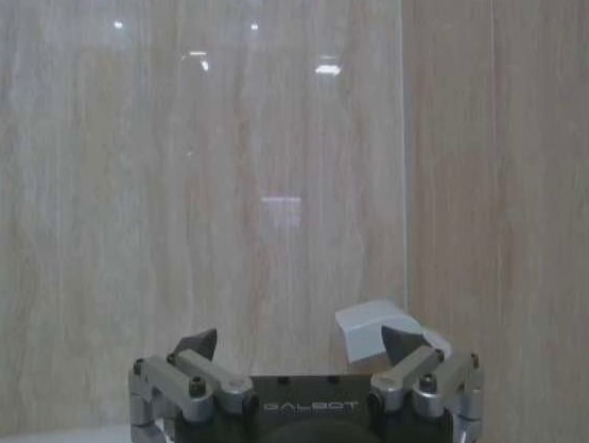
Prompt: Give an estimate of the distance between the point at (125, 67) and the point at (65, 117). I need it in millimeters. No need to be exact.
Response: 119

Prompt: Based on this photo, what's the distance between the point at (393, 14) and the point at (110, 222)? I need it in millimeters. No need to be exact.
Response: 563

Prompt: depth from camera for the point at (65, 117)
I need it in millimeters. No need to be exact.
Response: 575

